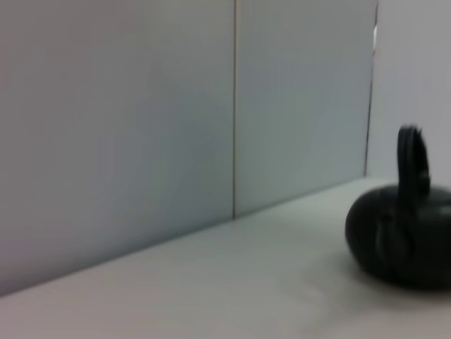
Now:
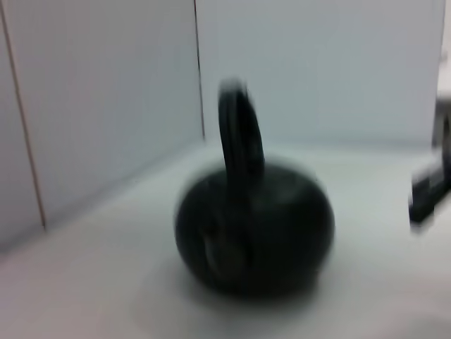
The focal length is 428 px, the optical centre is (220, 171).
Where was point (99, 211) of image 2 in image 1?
[275, 213]
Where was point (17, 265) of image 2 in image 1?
[219, 238]
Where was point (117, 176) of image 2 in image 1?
[288, 190]
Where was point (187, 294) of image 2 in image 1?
[350, 277]
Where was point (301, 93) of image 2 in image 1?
out of view
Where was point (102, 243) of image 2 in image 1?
[279, 234]
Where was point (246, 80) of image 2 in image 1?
hidden
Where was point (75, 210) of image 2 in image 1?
[256, 210]
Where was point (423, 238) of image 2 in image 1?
out of view
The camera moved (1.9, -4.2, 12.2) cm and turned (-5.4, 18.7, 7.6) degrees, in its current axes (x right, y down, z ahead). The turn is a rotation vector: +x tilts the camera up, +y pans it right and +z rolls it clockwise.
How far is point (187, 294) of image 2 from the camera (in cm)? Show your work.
In image 1: (350, 277)
Lens distortion: small
With the camera's turn undone = (350, 277) rotated by (5.4, -18.7, -7.6) degrees = (215, 223)
Disparity in y = 223 - 294 = -71 px
Pixels from centre = 223 - 171 = 52 px
Depth = (focal length · move down - pixels from centre · move ahead) / disparity = (428 · (-4.2) - 52 · 12.2) / (-71) = (-1797.6 - 634.4) / (-71) = -2432 / (-71) = 34.3 cm
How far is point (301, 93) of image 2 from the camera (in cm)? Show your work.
In image 1: out of view, so can't triangulate
Estimated depth ≈ 73.4 cm
